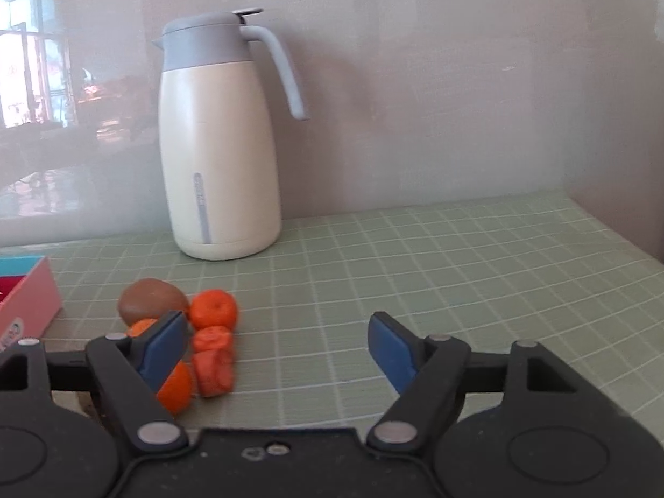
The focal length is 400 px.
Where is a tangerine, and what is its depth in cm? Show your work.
Location: (212, 309)
Edges: (188, 310), (238, 309)
Apparent span = √((238 - 188)² + (310 - 309)²) = 50 px
True span ≈ 3.8 cm
Distance from the camera = focal length × true span / apparent span = 400 × 3.8 / 50 = 30.4 cm
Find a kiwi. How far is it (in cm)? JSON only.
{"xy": [152, 299], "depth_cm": 29.5}
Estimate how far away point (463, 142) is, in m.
0.525
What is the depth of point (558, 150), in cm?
52.6
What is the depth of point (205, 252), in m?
0.428
